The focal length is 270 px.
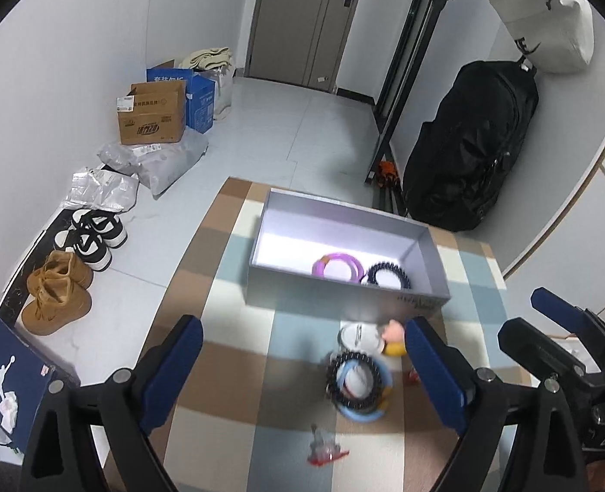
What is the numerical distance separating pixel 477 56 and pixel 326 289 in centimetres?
94.8

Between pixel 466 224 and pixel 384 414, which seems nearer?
pixel 384 414

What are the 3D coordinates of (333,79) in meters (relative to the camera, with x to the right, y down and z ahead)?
(0.284, -1.512, 2.070)

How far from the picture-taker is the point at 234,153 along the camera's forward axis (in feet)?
3.84

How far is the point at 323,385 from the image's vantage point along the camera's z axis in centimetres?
20.2

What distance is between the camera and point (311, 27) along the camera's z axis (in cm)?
172.5

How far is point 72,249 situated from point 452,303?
934 millimetres

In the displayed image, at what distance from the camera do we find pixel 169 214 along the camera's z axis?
2.792 feet

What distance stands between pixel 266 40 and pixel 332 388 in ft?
8.47

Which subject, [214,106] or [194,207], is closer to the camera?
[194,207]

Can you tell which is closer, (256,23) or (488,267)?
(488,267)

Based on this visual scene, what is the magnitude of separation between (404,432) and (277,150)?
1.28 meters

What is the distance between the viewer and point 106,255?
25.29 inches

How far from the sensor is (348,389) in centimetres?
20.1

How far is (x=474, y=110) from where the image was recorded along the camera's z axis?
1.334ft

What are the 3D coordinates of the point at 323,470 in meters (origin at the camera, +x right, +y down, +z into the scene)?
(0.017, 0.172, 0.151)

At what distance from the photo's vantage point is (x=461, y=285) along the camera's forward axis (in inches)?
12.28

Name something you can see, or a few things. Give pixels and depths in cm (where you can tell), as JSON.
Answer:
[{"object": "blue ring", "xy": [364, 417]}, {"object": "grey open box", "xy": [433, 266], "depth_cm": 25.3}, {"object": "black beaded bracelet", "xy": [387, 276]}, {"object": "purple bracelet", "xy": [338, 267]}, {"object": "black backpack", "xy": [472, 144], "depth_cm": 42.0}, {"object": "white ring", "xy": [359, 337]}]
